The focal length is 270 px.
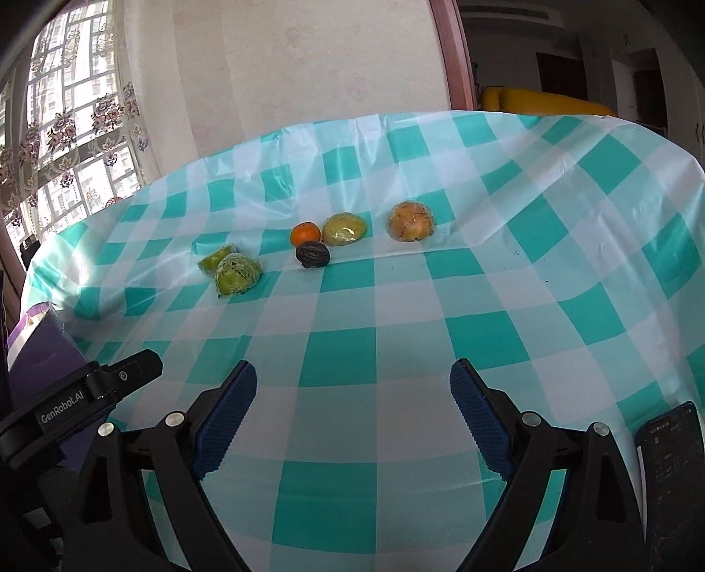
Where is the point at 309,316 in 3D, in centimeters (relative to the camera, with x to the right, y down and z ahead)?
(-4.2, 2.3, 24.7)

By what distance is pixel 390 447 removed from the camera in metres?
0.138

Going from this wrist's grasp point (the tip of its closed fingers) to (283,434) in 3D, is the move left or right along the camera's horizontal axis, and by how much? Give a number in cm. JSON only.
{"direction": "left", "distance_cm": 4.7}

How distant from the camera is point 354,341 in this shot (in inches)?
8.36

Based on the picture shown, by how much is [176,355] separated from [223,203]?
294 millimetres

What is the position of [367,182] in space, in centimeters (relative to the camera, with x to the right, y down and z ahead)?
(1.9, -16.4, 38.6)

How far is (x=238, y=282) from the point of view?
0.296m

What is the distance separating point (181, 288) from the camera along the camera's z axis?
1.143 ft

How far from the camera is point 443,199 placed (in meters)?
0.347

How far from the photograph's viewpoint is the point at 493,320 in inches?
7.90

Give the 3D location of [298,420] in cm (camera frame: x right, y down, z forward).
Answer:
(-3.7, 8.5, 16.2)

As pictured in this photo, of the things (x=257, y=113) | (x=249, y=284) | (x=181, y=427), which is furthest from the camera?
(x=257, y=113)

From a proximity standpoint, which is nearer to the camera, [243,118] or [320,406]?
[320,406]

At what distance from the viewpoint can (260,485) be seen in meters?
0.125

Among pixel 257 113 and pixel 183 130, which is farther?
pixel 257 113

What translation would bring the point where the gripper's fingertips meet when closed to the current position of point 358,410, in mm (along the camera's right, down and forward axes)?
(1, 39, 33)

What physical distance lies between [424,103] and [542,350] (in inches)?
27.88

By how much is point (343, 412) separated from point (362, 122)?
40.4 centimetres

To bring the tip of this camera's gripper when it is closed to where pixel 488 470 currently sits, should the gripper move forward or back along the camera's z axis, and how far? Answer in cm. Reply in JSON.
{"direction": "back", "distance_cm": 1.8}

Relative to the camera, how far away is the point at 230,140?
0.835m

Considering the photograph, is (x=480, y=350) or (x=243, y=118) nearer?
(x=480, y=350)

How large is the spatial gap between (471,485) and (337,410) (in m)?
0.097

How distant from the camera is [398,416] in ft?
0.502

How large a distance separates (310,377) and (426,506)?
4.75 inches

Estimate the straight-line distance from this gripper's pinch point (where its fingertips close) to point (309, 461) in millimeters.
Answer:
70

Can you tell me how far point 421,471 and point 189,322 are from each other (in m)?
0.284

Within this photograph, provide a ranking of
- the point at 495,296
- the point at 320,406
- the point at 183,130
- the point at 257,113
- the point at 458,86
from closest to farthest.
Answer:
the point at 320,406 < the point at 495,296 < the point at 458,86 < the point at 183,130 < the point at 257,113
